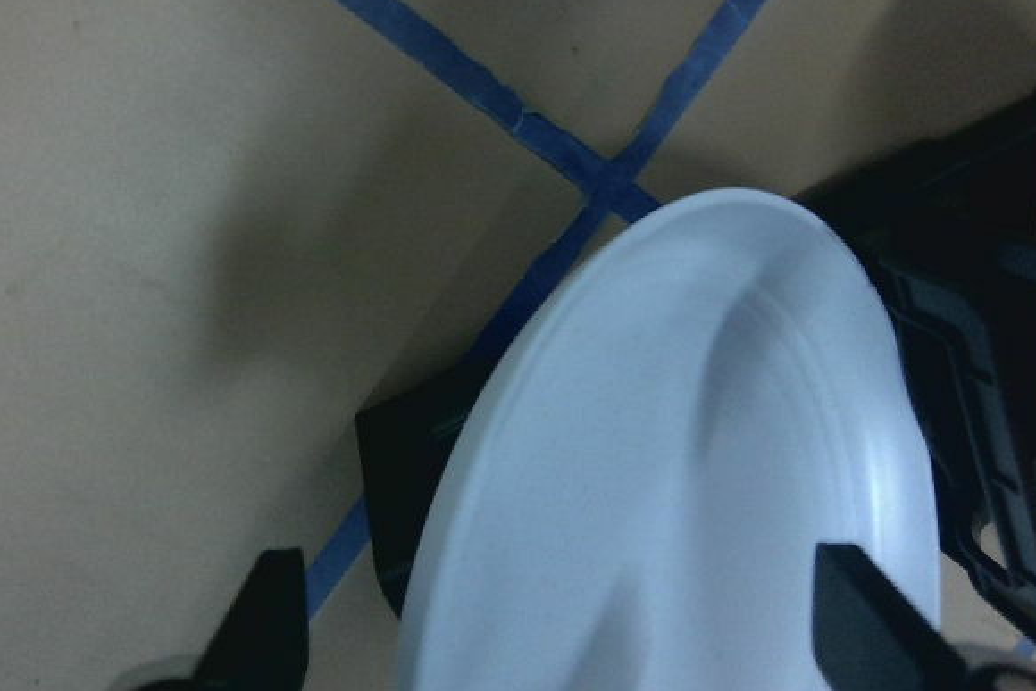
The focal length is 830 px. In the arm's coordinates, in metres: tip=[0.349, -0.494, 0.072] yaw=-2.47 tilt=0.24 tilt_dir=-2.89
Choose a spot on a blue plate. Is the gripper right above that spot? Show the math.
Blue plate: at (699, 461)
Where the gripper would land: (532, 526)
Offset right in the image ~ 0.051 m
Offset up in the image ~ -0.003 m
Image right, in the arm's axes = (cos(yaw), sin(yaw)) = (cos(-2.47), sin(-2.47)) = (-0.783, -0.622)
Image up, in the arm's axes = (-sin(yaw), cos(yaw)) = (0.622, -0.783)
Move = offset right * image right + offset up * image up = 0.051 * (-0.783, -0.622) + (-0.003) * (0.622, -0.783) = (-0.042, -0.029) m
Target = tip + move = (0.349, -0.494) + (-0.042, -0.029) = (0.307, -0.523) m
Distance to move = sqrt((-0.042)**2 + (-0.029)**2) = 0.051 m
Lined up (within 0.02 m)? 0.051 >= 0.02, so no
